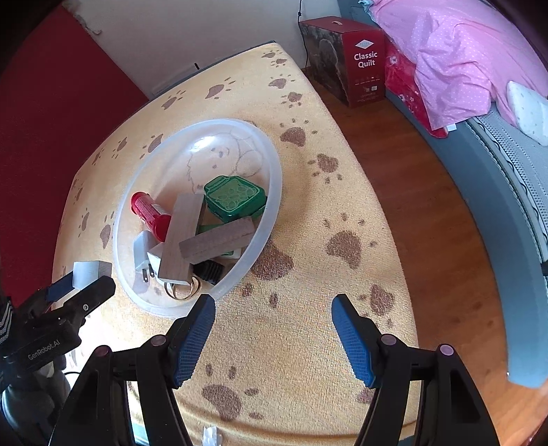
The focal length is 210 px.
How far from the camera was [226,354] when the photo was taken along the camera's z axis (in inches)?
6.41

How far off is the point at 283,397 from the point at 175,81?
1.784m

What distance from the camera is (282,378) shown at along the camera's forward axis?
5.60 inches

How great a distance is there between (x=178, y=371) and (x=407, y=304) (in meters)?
0.162

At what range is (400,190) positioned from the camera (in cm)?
85.7

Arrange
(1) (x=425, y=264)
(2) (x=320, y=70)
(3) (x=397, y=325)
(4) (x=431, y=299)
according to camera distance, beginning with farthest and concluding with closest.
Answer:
(2) (x=320, y=70)
(1) (x=425, y=264)
(4) (x=431, y=299)
(3) (x=397, y=325)

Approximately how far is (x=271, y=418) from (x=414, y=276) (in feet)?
2.662

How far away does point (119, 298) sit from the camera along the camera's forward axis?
0.226 metres

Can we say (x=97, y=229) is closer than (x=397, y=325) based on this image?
No

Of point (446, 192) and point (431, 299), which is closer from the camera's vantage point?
point (431, 299)

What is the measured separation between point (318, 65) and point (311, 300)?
1507 mm

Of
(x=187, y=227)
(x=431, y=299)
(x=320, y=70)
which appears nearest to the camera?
(x=187, y=227)

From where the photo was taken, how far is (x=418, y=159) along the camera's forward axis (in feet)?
2.879

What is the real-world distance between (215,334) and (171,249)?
0.088 metres

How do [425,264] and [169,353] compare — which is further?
[425,264]

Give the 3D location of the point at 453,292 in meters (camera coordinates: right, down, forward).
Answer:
(0.743, 0.268, 0.620)

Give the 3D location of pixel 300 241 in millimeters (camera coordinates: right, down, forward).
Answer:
(23, 16, 183)

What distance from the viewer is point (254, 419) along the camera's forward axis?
0.131 meters

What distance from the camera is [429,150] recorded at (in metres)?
0.872

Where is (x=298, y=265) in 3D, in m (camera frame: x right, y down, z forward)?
(0.020, 0.036, 0.176)

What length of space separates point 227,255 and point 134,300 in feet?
0.386

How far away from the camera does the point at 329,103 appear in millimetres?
1187

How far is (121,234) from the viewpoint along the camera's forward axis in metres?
0.230
